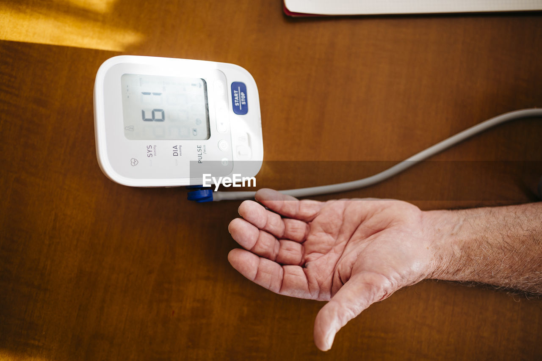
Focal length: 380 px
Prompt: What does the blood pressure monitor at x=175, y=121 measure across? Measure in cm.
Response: 11.2 centimeters.

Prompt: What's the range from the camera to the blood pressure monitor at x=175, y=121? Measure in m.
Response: 0.335 meters.

